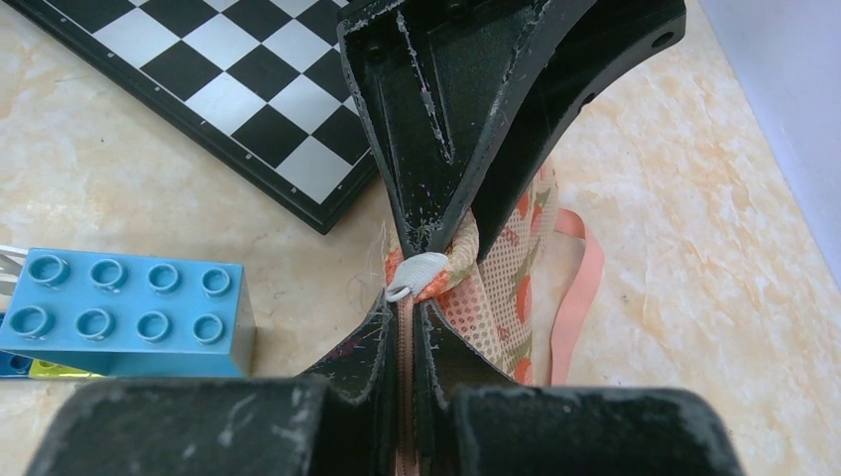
Q: Suppose the image is cut down the middle and the two halves trade places. Would the chessboard at <229, 63> then sit in the left-hand half?
A: no
Q: If I add a logo on one half, which half keeps it off the chessboard at <229, 63>, right or left?
A: right
